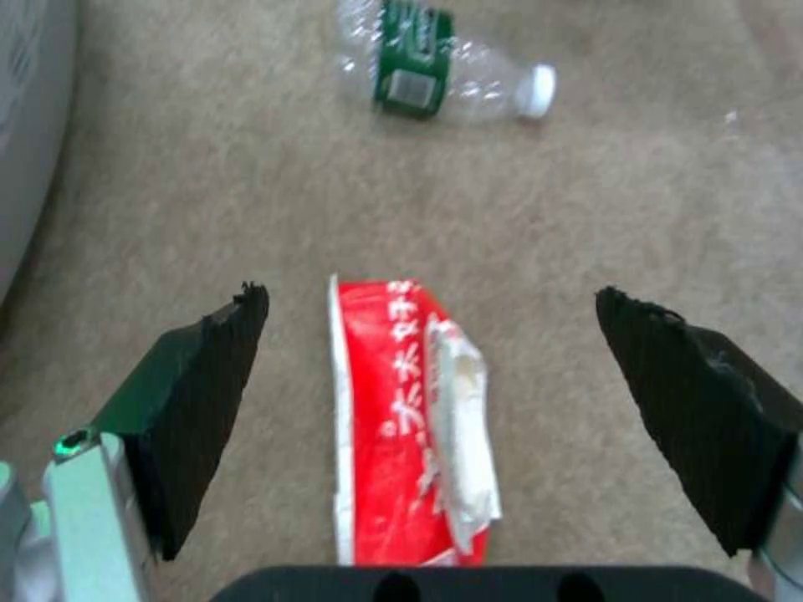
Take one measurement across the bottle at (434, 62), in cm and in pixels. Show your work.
Physical size: about 19.3 cm
Endpoints: (340, 44), (555, 87)
Size in the image = sqrt((555 - 340)^2 + (87 - 44)^2) = 219 px
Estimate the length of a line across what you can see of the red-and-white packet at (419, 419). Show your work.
Physical size: about 8.7 cm
Endpoints: (336, 422), (484, 418)
Size in the image = sqrt((484 - 336)^2 + (422 - 418)^2) = 148 px
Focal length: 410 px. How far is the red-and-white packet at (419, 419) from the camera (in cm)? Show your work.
Distance from the camera = focal length * physical size / size in the image = 410 * 8.7 / 148 = 24.1 cm
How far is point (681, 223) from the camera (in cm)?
35.9
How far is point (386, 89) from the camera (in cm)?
33.1
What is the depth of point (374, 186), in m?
0.326
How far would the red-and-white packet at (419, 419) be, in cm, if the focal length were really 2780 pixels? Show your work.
Distance from the camera = focal length * physical size / size in the image = 2780 * 8.7 / 148 = 163.4 cm
